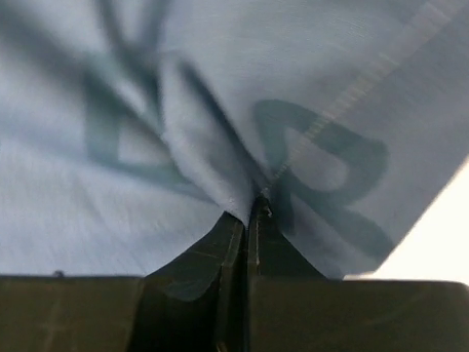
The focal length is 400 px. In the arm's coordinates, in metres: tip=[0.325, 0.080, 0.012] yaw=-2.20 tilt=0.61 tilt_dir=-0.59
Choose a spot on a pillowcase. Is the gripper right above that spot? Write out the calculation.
Pillowcase: pixel (237, 68)
Where the gripper would land: (247, 210)
Offset right in the picture ≈ -0.002 m
Offset up in the picture ≈ 0.052 m
Picture right, in the arm's axes = (cos(yaw), sin(yaw)) = (cos(-2.20), sin(-2.20)) = (-0.589, -0.808)
Picture up, in the arm's axes = (-sin(yaw), cos(yaw)) = (0.808, -0.589)
Move = offset right × picture right + offset up × picture up = -0.002 × (-0.589, -0.808) + 0.052 × (0.808, -0.589) = (0.043, -0.029) m
New position = tip + move = (0.325, 0.080) + (0.043, -0.029) = (0.368, 0.051) m
Length of the move = √(0.043² + (-0.029)²) = 0.052 m
Lined up (within 0.02 m)? 0.052 ≥ 0.02, so no
